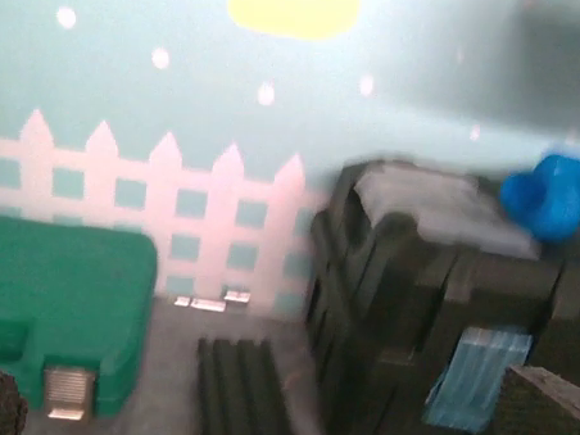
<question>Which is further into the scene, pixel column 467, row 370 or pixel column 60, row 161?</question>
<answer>pixel column 60, row 161</answer>
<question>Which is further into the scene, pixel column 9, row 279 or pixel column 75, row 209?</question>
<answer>pixel column 75, row 209</answer>
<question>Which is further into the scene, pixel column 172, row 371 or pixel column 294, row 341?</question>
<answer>pixel column 294, row 341</answer>
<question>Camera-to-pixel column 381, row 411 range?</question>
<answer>14.0 inches</answer>
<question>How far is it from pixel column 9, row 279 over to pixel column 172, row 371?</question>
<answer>6.1 inches</answer>
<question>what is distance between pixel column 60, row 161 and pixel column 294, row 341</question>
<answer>11.3 inches</answer>
